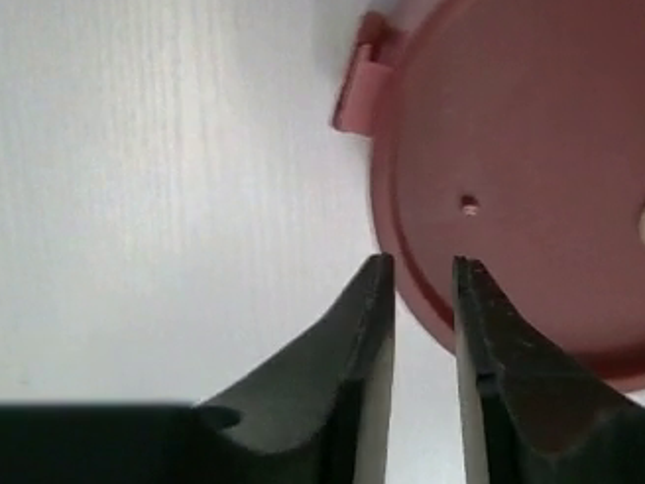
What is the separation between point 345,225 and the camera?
29.1 cm

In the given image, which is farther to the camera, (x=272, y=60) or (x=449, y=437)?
(x=449, y=437)

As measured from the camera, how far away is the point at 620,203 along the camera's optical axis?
0.22 meters

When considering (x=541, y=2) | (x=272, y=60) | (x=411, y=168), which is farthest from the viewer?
(x=272, y=60)

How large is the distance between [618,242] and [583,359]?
41 mm

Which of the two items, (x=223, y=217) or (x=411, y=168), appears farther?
(x=223, y=217)

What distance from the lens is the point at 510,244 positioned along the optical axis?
225 millimetres

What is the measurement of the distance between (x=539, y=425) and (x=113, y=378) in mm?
272

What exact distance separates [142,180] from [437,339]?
0.12 meters

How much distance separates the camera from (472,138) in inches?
8.36

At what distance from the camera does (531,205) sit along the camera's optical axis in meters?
0.22

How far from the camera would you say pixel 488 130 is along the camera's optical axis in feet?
0.69

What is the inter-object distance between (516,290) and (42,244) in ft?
0.57

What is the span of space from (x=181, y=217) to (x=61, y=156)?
1.81 inches

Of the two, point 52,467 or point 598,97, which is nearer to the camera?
point 52,467

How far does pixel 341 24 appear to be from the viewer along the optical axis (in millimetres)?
260

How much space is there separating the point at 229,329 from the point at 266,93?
9.6 cm

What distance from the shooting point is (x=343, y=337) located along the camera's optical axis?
0.10 m

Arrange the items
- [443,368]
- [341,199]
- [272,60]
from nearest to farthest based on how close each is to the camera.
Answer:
[272,60], [341,199], [443,368]

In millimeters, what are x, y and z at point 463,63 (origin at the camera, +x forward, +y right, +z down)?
(203, 38, -48)

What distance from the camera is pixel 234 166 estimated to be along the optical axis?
283 millimetres

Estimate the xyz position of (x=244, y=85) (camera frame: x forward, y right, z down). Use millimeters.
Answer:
(270, -27, -55)

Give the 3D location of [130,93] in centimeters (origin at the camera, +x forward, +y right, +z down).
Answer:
(27.3, -6.5, -5.2)
